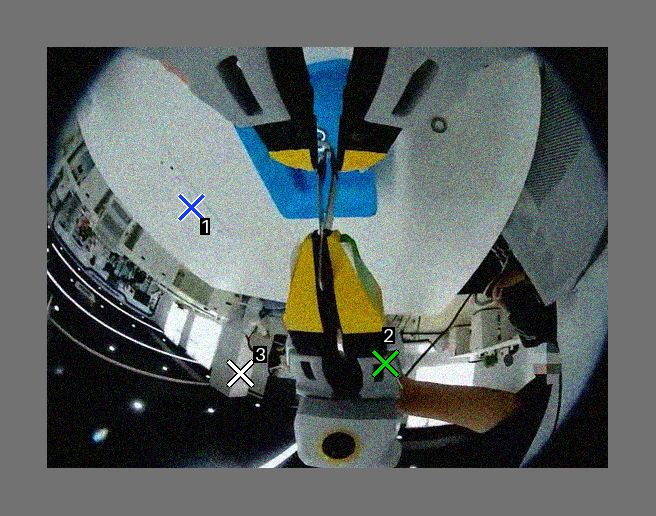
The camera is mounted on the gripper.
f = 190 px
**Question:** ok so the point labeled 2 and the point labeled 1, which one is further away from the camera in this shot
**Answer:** The point labeled 1 is more distant.

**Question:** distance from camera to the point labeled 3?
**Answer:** It's about 126.3 inches away.

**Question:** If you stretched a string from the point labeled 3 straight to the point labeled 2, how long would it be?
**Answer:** They're about 178.2 inches apart.

